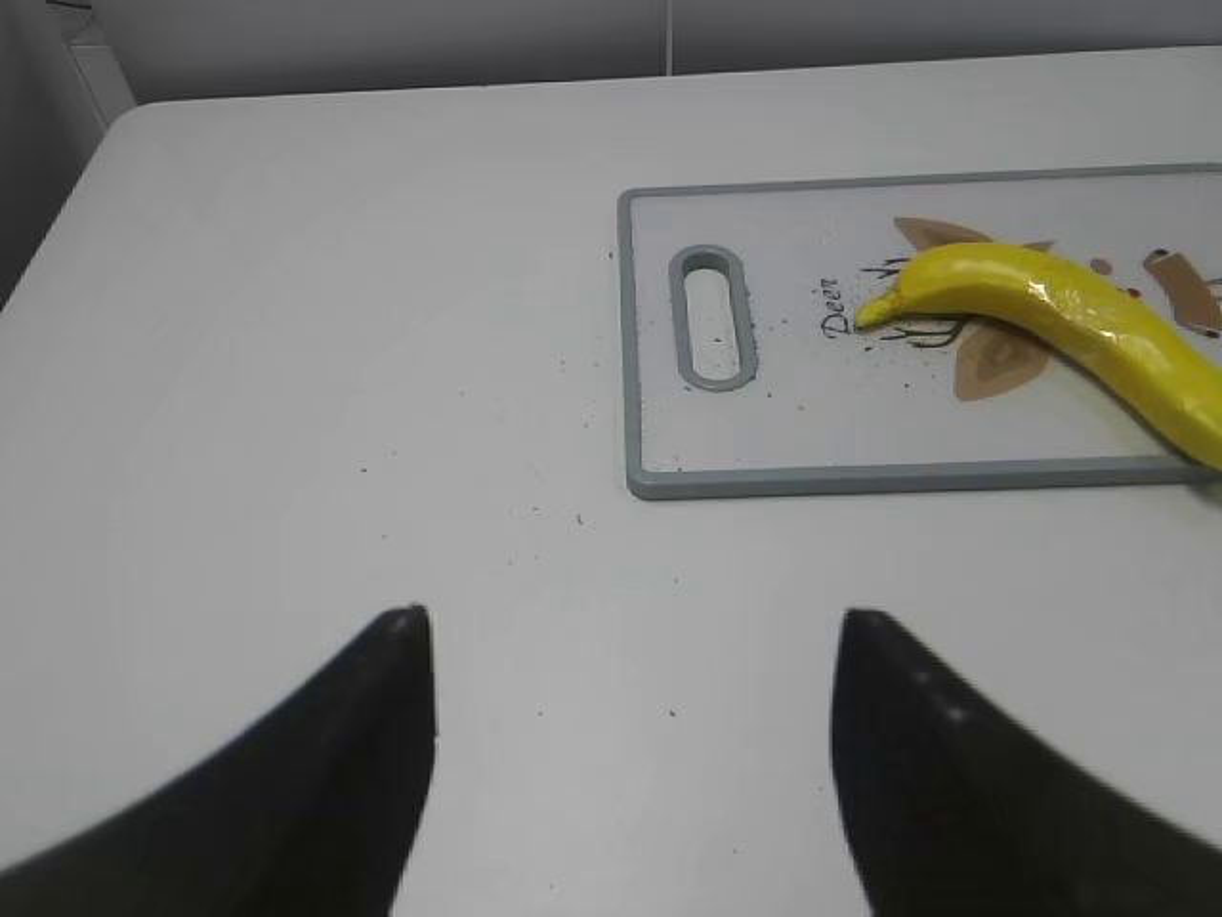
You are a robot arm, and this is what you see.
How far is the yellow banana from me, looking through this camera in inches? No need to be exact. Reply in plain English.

Measured from the camera, the yellow banana is 17 inches away.

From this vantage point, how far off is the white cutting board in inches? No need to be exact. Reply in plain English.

The camera sees the white cutting board at a depth of 18 inches.

